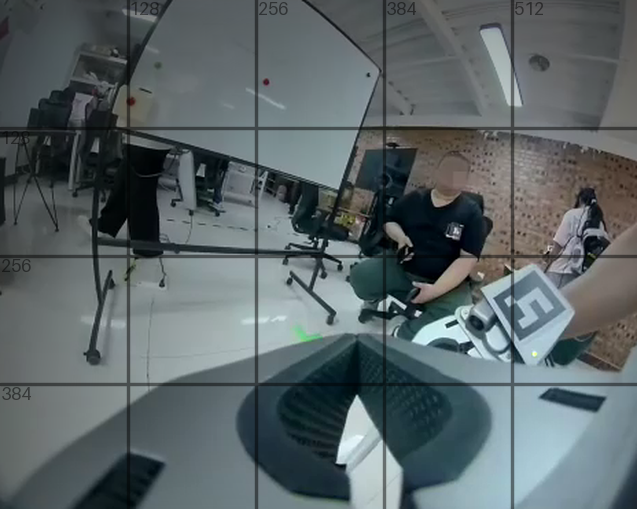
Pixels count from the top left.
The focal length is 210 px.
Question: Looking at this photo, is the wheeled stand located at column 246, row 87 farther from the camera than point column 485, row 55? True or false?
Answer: false

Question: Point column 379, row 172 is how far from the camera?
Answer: about 3.75 metres

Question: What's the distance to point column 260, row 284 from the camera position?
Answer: about 1.99 metres

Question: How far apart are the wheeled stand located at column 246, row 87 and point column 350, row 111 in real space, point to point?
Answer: about 0.79 metres

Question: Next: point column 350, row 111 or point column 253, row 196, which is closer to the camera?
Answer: point column 350, row 111

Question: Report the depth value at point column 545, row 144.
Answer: about 1.91 metres

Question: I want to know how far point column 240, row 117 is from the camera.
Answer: about 0.98 metres

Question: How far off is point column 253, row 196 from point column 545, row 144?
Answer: about 6.70 metres

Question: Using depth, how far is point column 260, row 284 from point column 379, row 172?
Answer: about 3.13 metres

